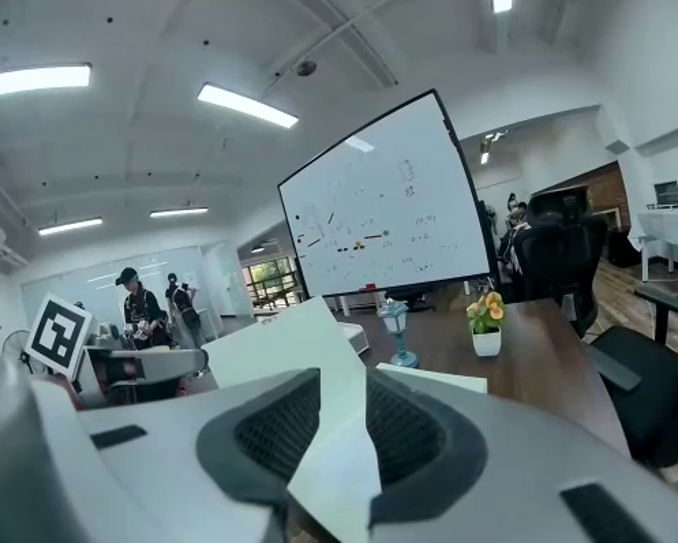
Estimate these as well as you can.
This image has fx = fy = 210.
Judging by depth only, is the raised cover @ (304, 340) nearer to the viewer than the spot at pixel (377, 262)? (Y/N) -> Y
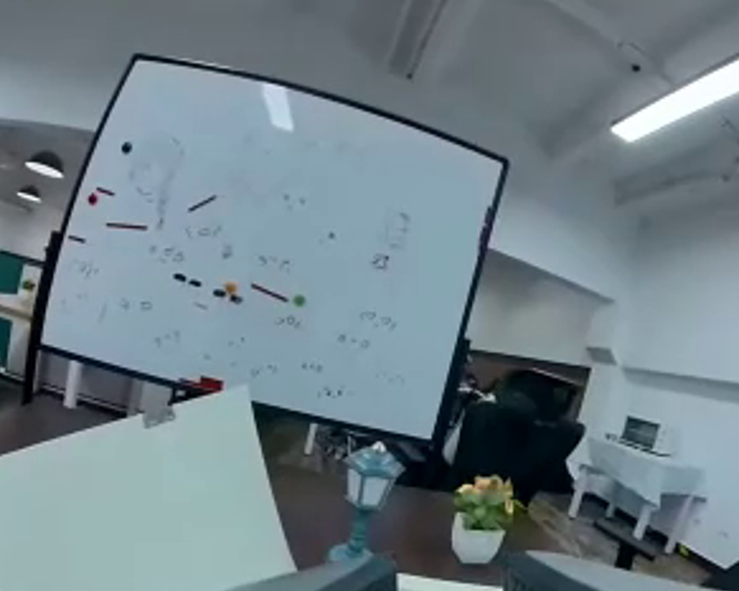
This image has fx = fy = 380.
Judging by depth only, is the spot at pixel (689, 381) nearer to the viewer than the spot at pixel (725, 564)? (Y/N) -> N
